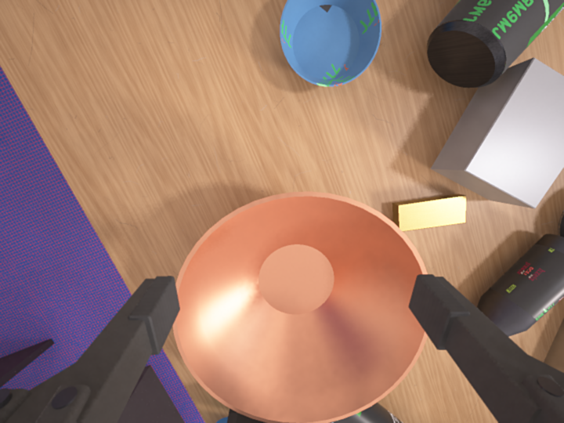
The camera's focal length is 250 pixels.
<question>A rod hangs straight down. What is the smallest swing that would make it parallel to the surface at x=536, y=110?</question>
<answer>90 degrees</answer>
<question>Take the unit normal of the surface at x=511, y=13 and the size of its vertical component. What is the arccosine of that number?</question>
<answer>7 degrees</answer>
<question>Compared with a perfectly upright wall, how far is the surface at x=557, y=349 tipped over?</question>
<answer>0 degrees</answer>
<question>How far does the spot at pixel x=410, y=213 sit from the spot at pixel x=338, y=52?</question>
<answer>17.2 cm</answer>
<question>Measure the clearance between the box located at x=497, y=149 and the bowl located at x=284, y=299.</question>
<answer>8.1 cm</answer>
